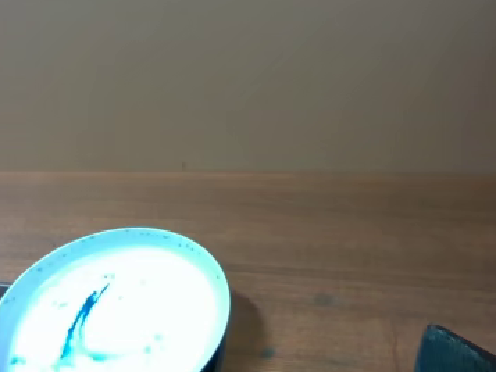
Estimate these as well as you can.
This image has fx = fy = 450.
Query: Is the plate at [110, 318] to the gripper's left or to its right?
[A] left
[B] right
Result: [A]
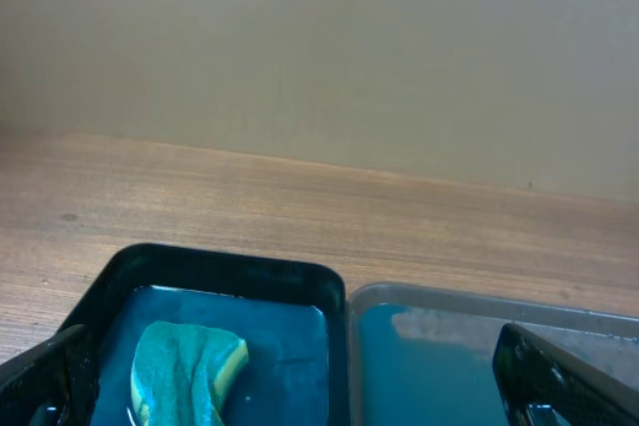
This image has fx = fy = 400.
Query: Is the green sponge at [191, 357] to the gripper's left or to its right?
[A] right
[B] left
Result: [B]
